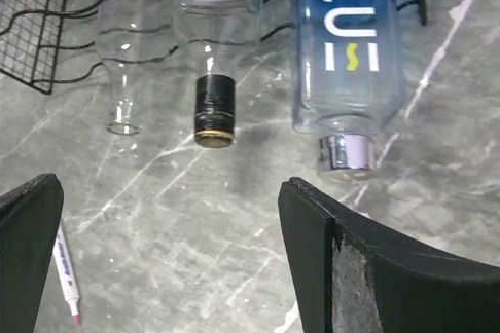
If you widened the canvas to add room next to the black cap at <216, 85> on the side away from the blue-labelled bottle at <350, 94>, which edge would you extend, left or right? left
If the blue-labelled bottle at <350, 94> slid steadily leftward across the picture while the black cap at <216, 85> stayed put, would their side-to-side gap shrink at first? yes
